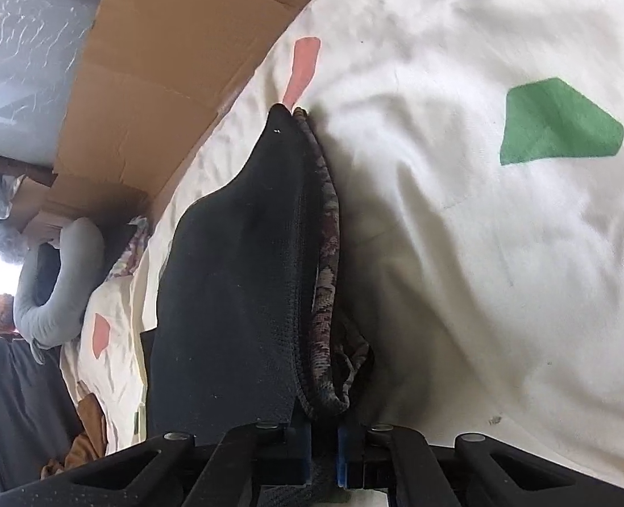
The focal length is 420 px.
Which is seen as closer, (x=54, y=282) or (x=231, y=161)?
(x=231, y=161)

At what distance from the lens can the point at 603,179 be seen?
0.119 meters

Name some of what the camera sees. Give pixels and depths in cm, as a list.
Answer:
- grey neck pillow (57,285): 70.3 cm

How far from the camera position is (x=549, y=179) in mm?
138

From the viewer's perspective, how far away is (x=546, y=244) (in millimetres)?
134

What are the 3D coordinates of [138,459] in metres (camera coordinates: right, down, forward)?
(-0.035, 0.040, 0.072)

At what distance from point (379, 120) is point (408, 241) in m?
0.082

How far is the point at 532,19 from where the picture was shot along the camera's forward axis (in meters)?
0.152

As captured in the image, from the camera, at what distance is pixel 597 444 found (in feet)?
0.324

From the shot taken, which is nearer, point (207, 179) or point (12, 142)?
point (207, 179)

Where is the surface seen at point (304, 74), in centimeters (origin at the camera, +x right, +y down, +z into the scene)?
(-0.7, -15.0, 33.0)

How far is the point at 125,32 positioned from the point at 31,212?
1.734 ft

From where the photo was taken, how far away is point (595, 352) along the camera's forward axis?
4.31 inches

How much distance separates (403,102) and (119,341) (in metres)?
0.585

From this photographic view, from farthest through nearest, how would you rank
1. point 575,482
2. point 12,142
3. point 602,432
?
point 12,142
point 602,432
point 575,482

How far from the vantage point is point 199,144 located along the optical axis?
2.056 feet

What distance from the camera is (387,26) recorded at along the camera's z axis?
0.247 metres

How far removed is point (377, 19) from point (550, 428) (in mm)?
267
